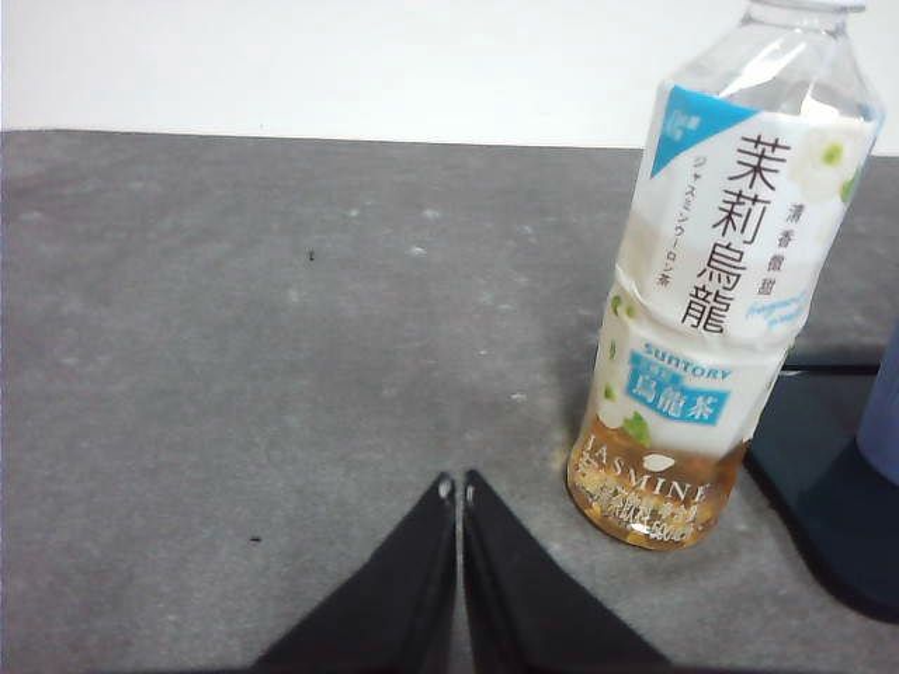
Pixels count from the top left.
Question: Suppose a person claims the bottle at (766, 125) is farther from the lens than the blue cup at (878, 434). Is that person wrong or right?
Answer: Wrong.

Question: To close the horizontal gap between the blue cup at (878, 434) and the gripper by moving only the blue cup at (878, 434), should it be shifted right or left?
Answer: Left.

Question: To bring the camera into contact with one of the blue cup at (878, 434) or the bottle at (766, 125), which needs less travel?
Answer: The bottle.

